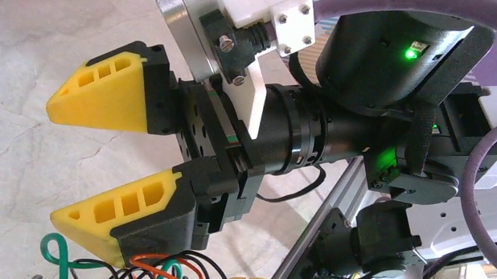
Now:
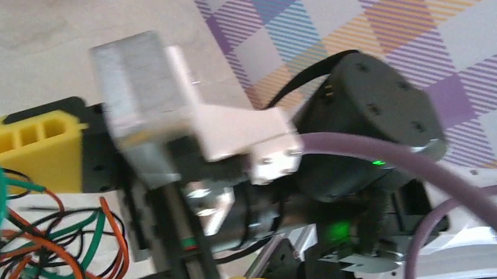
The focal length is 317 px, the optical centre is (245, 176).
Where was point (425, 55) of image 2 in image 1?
hidden
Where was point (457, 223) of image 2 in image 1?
out of view
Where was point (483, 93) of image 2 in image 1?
out of view
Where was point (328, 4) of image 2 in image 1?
out of view
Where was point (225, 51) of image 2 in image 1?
hidden
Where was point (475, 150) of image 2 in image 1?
out of view
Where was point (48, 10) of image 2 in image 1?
out of view
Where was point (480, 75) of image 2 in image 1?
out of view
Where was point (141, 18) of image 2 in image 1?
out of view
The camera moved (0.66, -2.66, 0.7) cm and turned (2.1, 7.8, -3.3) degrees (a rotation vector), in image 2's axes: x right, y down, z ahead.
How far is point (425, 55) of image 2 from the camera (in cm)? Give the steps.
Match in image 1: hidden, so can't triangulate
Depth by eye ~ 55.2 cm
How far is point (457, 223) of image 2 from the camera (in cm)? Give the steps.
Match in image 1: out of view, so can't triangulate
Depth by eye ~ 21.8 cm
